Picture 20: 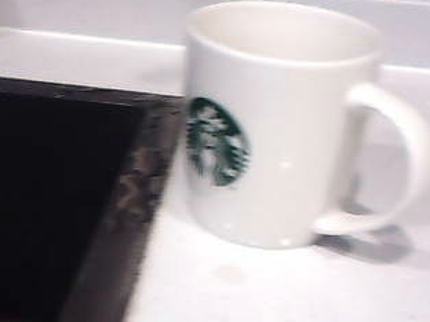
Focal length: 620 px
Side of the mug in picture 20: right.
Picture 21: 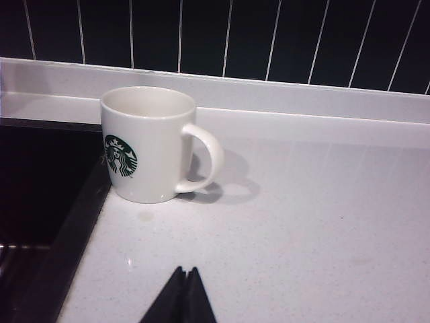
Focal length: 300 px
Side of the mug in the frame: left.
